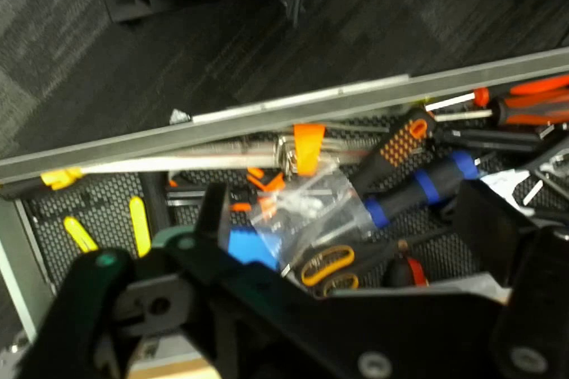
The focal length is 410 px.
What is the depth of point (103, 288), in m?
0.096
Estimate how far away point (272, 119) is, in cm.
35.9
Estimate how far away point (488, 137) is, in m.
0.399
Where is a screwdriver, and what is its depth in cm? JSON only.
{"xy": [563, 105], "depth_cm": 39.0}
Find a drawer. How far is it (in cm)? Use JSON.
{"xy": [373, 98], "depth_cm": 35.8}
